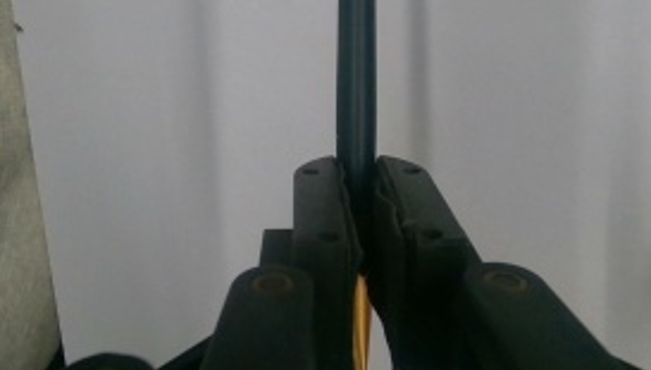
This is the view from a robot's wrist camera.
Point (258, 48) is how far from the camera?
197 mm
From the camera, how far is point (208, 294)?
215 mm
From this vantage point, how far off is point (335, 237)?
78 mm
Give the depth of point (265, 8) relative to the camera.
194 mm
